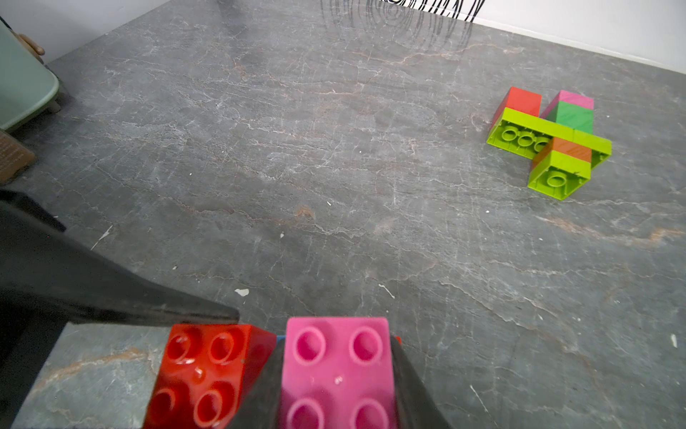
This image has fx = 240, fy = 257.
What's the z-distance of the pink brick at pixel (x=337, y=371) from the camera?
6.6 cm
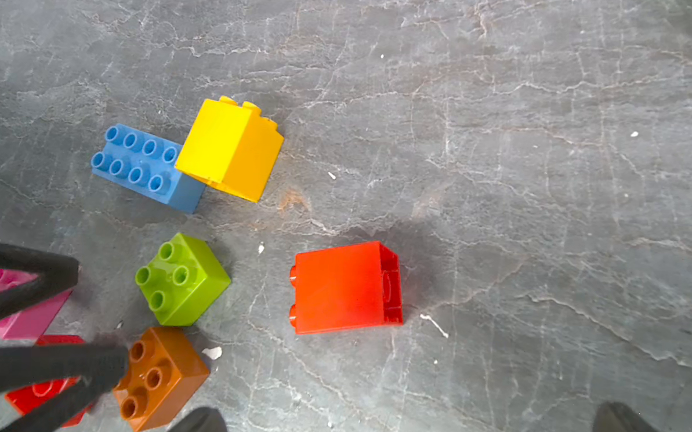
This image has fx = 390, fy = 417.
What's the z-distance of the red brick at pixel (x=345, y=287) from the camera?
16.3 cm
